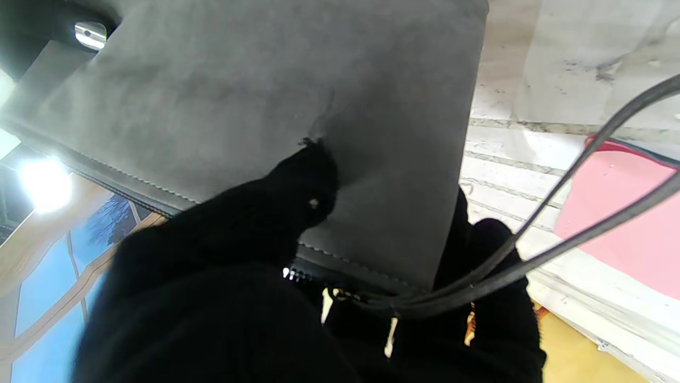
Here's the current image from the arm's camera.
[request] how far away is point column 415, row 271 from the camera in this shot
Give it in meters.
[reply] Around 0.099 m.
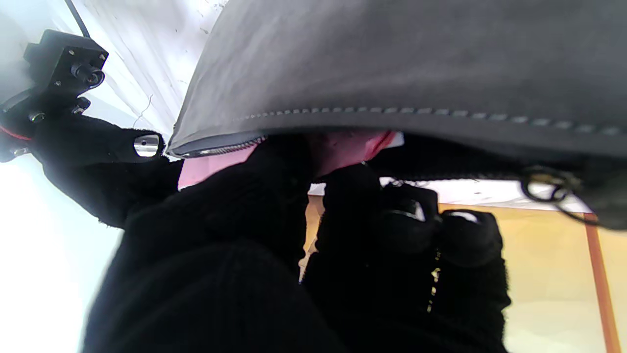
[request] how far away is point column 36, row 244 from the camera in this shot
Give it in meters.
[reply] Around 0.797 m.
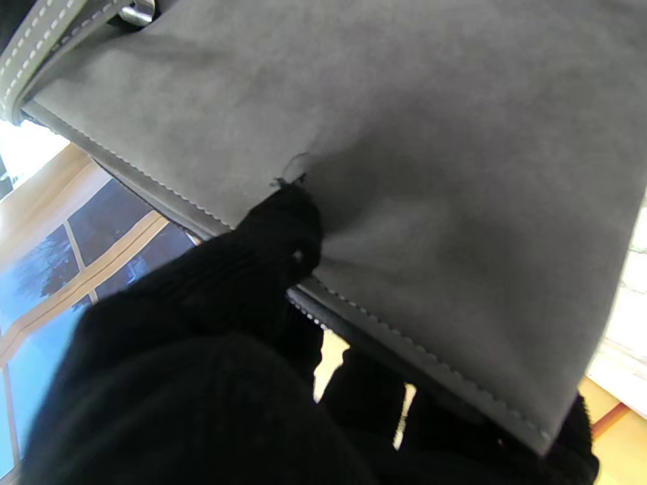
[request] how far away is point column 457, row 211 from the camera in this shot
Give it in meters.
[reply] Around 0.110 m.
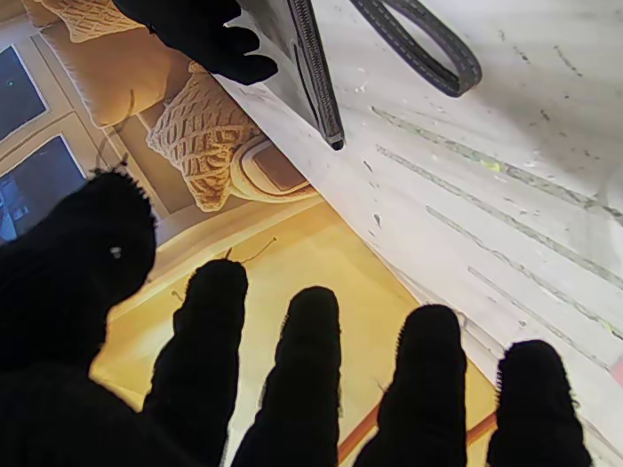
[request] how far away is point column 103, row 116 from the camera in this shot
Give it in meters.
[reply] Around 0.745 m.
